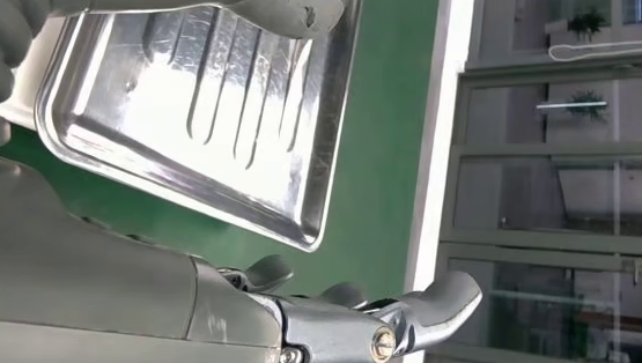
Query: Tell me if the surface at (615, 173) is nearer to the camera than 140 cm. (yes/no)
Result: No.
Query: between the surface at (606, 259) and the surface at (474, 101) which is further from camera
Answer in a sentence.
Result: In terms of distance to the camera, between the surface at (606, 259) and the surface at (474, 101) the larger belongs to the surface at (474, 101).
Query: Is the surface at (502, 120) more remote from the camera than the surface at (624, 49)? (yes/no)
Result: Yes.
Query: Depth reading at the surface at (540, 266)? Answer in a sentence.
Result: The surface at (540, 266) appears at a camera distance of 252 cm.
